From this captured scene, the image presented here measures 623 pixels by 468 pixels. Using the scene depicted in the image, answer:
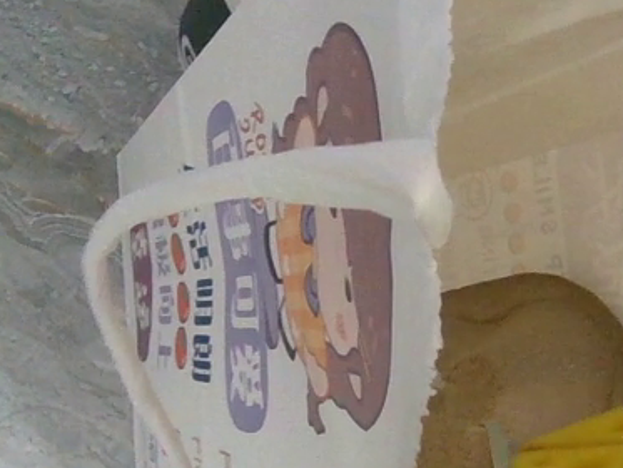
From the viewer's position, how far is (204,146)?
177mm

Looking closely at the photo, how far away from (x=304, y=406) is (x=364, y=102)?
0.061 meters

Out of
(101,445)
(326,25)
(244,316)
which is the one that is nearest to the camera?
(326,25)

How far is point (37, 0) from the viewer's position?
317 mm

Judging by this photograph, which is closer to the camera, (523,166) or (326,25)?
(326,25)

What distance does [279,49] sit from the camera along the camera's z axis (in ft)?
0.427

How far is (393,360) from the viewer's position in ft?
0.309

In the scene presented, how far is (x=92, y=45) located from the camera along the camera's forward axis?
325 millimetres

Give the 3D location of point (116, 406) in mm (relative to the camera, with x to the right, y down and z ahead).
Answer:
(-90, 80, 311)

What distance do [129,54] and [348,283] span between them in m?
0.259

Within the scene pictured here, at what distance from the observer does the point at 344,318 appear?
0.367 ft

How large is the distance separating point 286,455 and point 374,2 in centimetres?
9.1

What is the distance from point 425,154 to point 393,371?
0.033 m

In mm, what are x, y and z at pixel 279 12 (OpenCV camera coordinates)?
(-6, -42, 129)

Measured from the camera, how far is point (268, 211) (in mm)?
140

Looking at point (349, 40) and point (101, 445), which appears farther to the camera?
point (101, 445)

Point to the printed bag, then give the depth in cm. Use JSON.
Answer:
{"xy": [284, 293], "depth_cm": 13.6}

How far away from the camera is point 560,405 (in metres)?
0.194
